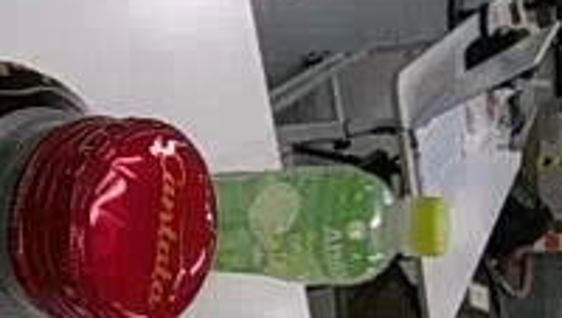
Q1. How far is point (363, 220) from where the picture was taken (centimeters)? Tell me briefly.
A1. 30 centimeters or so.

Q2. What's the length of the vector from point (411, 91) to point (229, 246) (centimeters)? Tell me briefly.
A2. Somewhere around 88 centimeters.

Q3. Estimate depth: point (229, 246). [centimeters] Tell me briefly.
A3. I'd say 33 centimeters.

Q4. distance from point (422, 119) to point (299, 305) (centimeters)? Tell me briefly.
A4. Just about 71 centimeters.

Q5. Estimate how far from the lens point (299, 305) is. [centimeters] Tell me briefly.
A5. Looks like 49 centimeters.

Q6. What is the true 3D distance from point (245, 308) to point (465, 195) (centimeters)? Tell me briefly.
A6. It's about 114 centimeters.

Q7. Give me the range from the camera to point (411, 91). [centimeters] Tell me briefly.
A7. It's 115 centimeters away.

